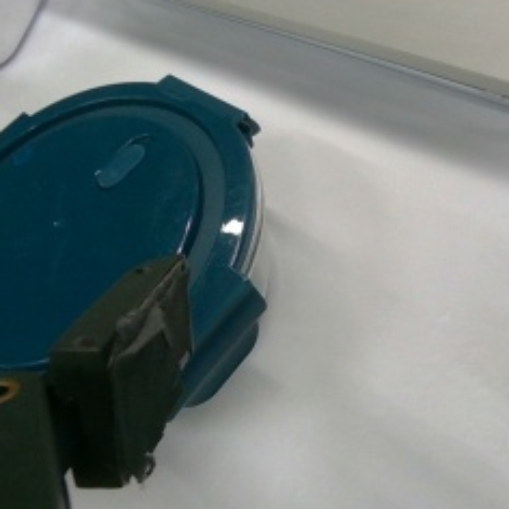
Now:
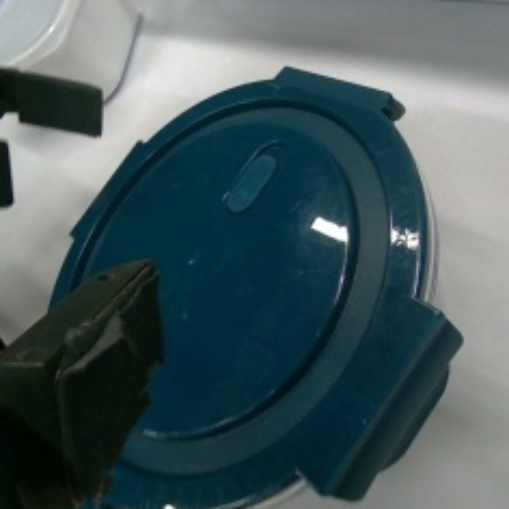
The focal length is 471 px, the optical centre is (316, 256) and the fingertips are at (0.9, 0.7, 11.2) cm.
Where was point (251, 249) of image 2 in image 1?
[111, 219]
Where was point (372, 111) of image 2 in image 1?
[229, 124]
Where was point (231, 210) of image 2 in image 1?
[100, 185]
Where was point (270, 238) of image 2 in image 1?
[129, 212]
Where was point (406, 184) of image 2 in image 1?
[242, 184]
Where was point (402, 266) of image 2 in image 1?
[227, 243]
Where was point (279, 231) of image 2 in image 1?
[137, 207]
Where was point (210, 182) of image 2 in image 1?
[84, 159]
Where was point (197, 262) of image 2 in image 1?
[62, 224]
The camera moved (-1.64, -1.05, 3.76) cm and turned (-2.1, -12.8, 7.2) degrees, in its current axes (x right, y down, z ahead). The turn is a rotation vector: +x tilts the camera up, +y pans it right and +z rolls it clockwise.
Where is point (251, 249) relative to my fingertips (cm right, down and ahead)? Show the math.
In image 1: (111, 219)
Lens distortion: small
With the camera's turn undone = (111, 219) rotated by (2.1, 12.8, -7.2) degrees = (222, 223)
Parallax in x = 222 - 251 = -29 px
Pixels from centre = 222 - 316 = -94 px
Depth = (focal length * move right - pixels from centre * move ahead) / parallax = (471 * (-1.64) - (-94) * 3.76) / (-29) = (-772.44 - (-353.44)) / (-29) = -419 / (-29) = 14.4 cm
Right of the camera = (x - centre x) * depth / focal length = (251 - 316) * 14.4 / 471 = -2.0 cm
Down from the camera = (y - centre y) * depth / focal length = (249 - 256) * 14.4 / 471 = -0.2 cm
From the fingertips = (right, down, depth) - fingertips = (-2.0, -0.2, 14.4) - (0.9, 0.7, 11.2) = (-2.9, -0.9, 3.2) cm
If I closed now, would that point be between the fingertips? no
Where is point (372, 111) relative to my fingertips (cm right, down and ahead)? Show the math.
In image 1: (229, 124)
Lens distortion: small
With the camera's turn undone = (229, 124) rotated by (2.1, 12.8, -7.2) degrees = (318, 113)
Parallax in x = 318 - 372 = -54 px
Pixels from centre = 318 - 316 = 2 px
Depth = (focal length * move right - pixels from centre * move ahead) / parallax = (471 * (-1.64) - 2 * 3.76) / (-54) = (-772.44 - 7.52) / (-54) = -779.96 / (-54) = 14.4 cm
Right of the camera = (x - centre x) * depth / focal length = (372 - 316) * 14.4 / 471 = 1.7 cm
Down from the camera = (y - centre y) * depth / focal length = (111 - 256) * 14.4 / 471 = -4.4 cm
From the fingertips = (right, down, depth) - fingertips = (1.7, -4.4, 14.4) - (0.9, 0.7, 11.2) = (0.8, -5.1, 3.2) cm
If I closed now, would that point be between the fingertips? no
